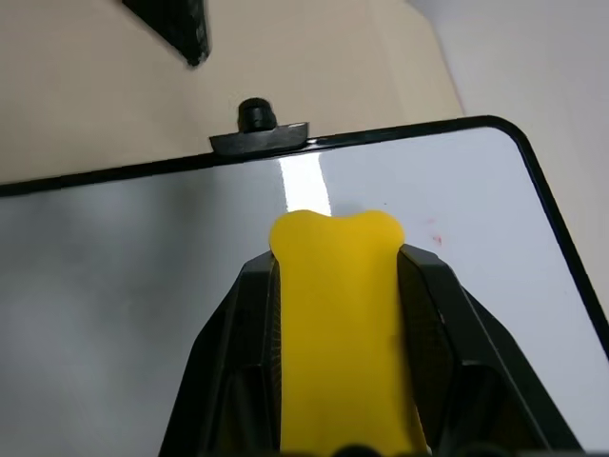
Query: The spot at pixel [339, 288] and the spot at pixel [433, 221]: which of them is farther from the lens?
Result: spot at pixel [433, 221]
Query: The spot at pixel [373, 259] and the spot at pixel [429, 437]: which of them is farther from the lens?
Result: spot at pixel [373, 259]
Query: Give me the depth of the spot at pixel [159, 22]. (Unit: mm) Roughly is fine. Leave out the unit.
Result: 89
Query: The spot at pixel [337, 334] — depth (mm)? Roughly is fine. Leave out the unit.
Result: 86
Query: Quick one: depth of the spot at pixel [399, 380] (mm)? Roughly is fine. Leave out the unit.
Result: 80
